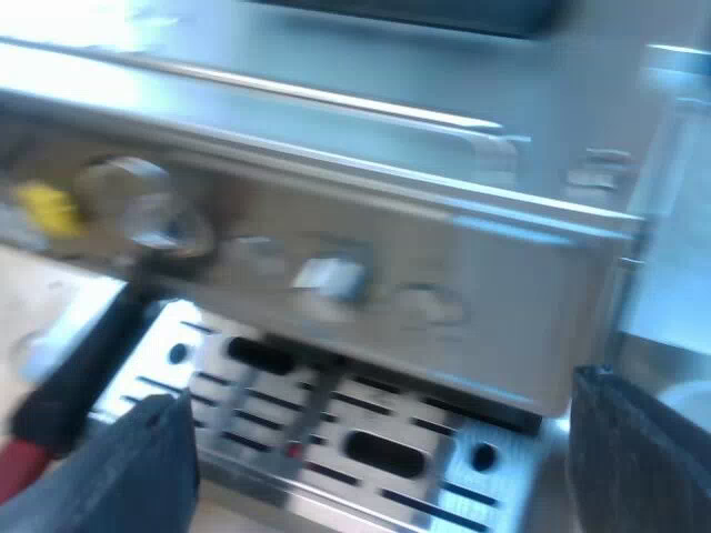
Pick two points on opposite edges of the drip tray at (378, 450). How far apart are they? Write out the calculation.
Physical span ≈ 28.4 cm
Opposite edges: (121, 370), (529, 503)
Span in the image = sqrt((529 - 121)^2 + (503 - 370)^2) = 429 px
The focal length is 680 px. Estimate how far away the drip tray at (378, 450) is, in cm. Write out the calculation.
Distance from the camera = focal length * physical span / span in the image = 680 * 28.4 / 429 = 45.0 cm
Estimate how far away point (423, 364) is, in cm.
23.9
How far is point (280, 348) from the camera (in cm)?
47.0
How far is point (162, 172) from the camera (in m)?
0.224
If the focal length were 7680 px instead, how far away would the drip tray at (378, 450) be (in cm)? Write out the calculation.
Distance from the camera = focal length * physical span / span in the image = 7680 * 28.4 / 429 = 508.4 cm
